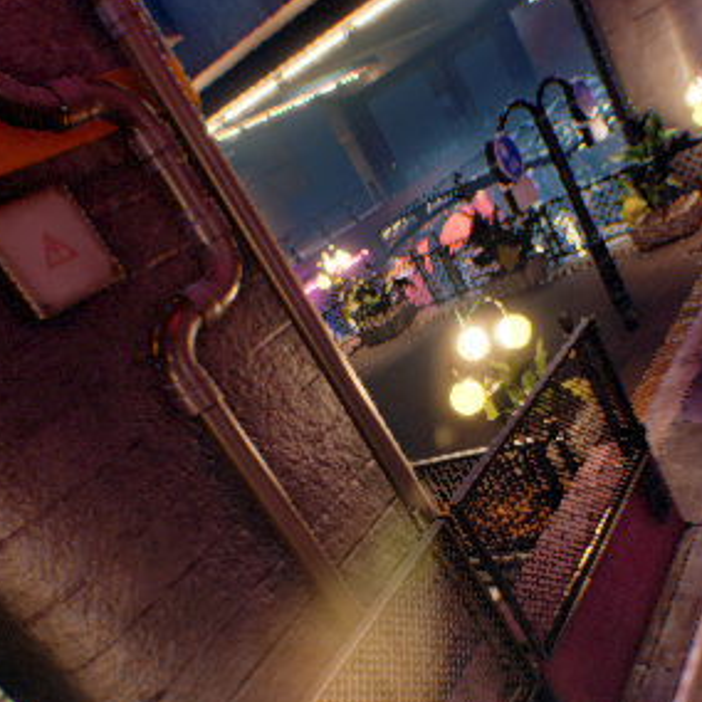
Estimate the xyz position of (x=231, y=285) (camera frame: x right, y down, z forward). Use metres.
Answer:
(-0.72, -0.36, 5.22)

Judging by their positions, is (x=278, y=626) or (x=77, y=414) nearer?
(x=77, y=414)

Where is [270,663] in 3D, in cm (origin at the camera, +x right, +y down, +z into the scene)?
(-51, 207, 501)

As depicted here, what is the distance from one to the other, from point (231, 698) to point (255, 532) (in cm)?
106

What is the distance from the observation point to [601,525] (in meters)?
5.11

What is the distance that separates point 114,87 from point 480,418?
23.3 ft

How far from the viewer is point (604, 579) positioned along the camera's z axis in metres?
5.29

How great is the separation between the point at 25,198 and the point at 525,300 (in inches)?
464

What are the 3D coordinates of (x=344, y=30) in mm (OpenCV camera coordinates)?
(19, -7039, 19289)

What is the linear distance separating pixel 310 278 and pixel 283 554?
105ft

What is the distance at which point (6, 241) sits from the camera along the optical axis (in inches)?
176

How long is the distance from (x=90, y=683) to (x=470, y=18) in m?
49.5

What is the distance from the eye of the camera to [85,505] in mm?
4507

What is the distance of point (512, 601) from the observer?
4185 mm

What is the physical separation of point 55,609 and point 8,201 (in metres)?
2.23

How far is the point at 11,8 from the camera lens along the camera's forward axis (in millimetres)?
5018

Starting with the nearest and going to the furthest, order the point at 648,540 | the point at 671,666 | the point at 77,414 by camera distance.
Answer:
the point at 77,414, the point at 671,666, the point at 648,540

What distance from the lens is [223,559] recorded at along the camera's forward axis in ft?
16.4

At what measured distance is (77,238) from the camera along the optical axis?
15.6ft

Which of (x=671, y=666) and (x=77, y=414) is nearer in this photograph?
(x=77, y=414)

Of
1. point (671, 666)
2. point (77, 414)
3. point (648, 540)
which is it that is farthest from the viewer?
point (648, 540)

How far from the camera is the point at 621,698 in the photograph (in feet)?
16.6

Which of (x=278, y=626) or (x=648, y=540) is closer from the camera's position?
(x=278, y=626)
